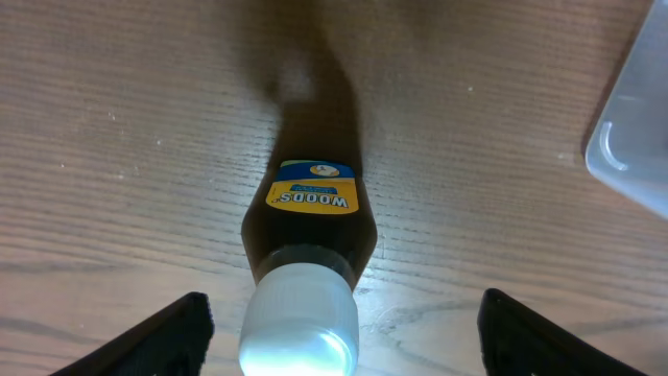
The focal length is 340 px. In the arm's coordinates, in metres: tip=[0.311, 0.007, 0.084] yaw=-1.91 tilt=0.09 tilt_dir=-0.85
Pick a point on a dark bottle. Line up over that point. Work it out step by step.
Dark bottle: at (309, 225)
Going straight down, the gripper lands at: (333, 308)
Offset right in the image: about -0.008 m
Offset up in the image: about 0.013 m
Image right, in the arm's axes = (cos(yaw), sin(yaw)) = (cos(-1.91), sin(-1.91)) = (-0.333, -0.943)
Image up, in the arm's axes = (-sin(yaw), cos(yaw)) = (0.943, -0.333)
Move = offset right * image right + offset up * image up = -0.008 * (-0.333, -0.943) + 0.013 * (0.943, -0.333) = (0.015, 0.003) m
Goal = tip + move = (0.311, 0.007) + (0.015, 0.003) = (0.326, 0.010) m
Length of the move = sqrt(0.015^2 + 0.003^2) = 0.015 m
Lined up already (within 0.02 m)? 0.015 < 0.02, so yes
